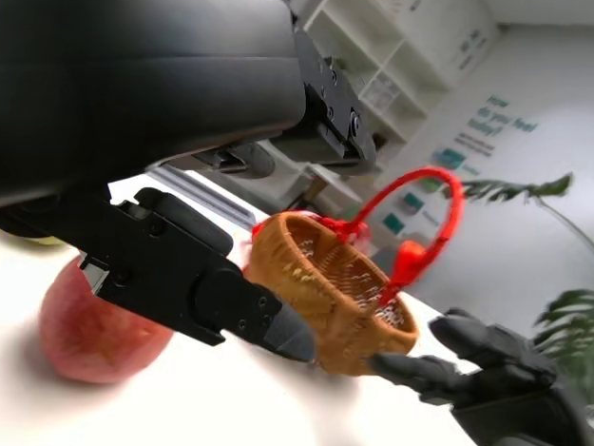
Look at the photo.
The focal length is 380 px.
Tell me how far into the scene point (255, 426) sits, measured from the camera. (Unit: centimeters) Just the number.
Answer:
26.1
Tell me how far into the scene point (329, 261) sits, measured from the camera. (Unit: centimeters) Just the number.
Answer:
45.4
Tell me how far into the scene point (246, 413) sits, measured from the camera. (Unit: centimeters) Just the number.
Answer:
26.5
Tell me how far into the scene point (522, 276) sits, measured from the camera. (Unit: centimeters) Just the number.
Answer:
257.6
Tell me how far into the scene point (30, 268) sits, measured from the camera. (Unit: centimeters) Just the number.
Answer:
24.5
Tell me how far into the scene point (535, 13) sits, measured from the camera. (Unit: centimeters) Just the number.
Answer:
314.9
